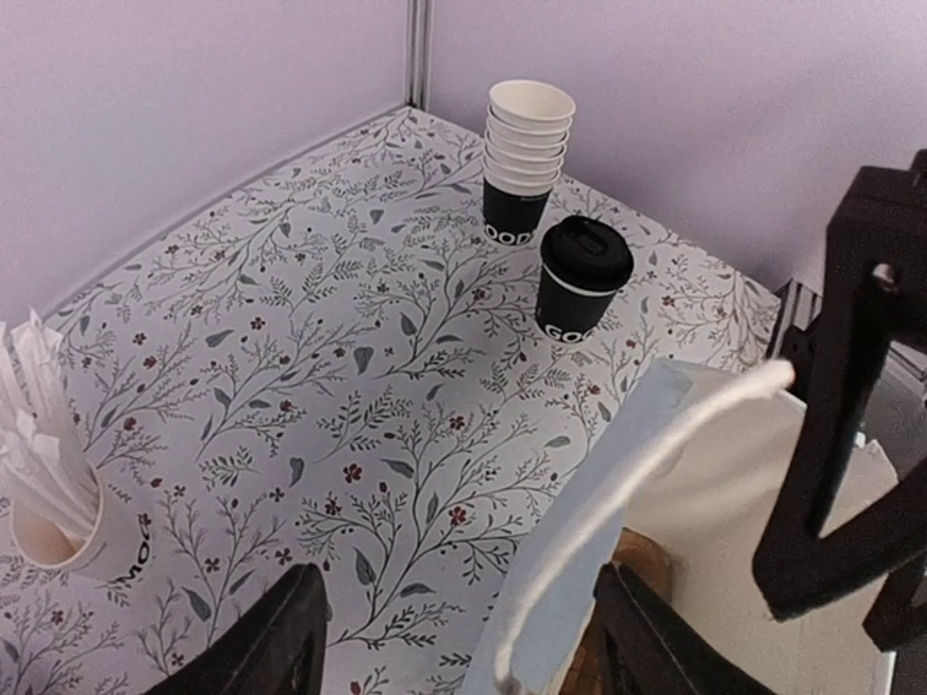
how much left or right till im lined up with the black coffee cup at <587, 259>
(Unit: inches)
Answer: Right: 4.4 in
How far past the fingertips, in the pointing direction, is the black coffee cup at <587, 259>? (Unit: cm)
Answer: 34.8 cm
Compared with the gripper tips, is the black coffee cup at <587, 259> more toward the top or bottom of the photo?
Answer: Top
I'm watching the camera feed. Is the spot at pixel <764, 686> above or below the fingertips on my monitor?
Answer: Below
